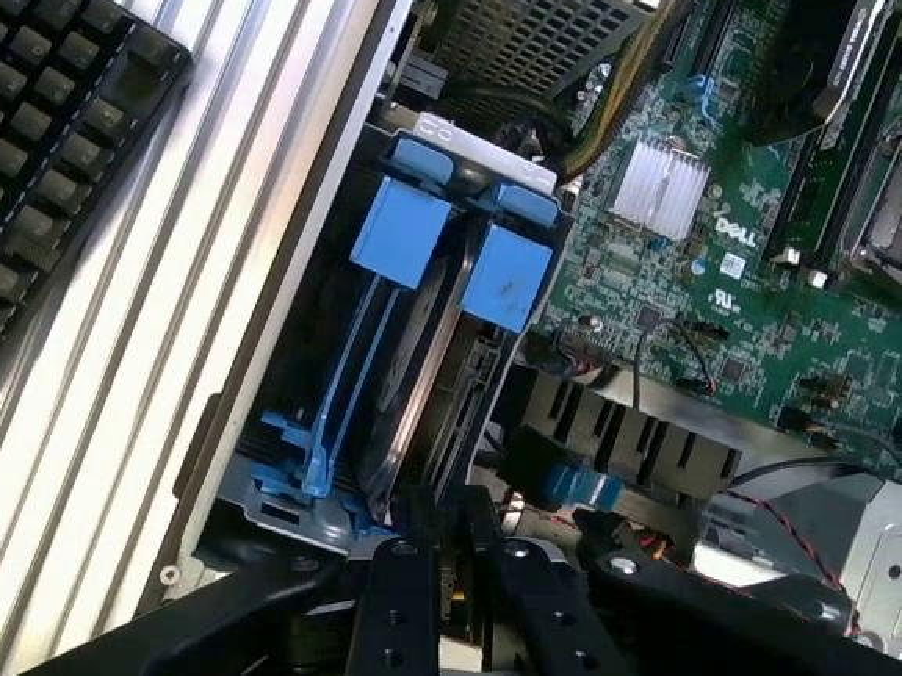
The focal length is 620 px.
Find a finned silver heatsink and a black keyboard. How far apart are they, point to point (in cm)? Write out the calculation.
Finned silver heatsink: pixel (663, 180), depth ≈ 32.0 cm
Black keyboard: pixel (36, 86), depth ≈ 27.3 cm
Offset in the image plane ≈ 30.1 cm
Depth offset = 32.0 - 27.3 = 4.7 cm
Total distance = √(offset in the image plane² + depth offset²) = √(30.1² + 4.7²) = 30.5 cm
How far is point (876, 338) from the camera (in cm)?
35.4
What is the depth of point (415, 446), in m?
0.18
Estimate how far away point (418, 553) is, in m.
0.11
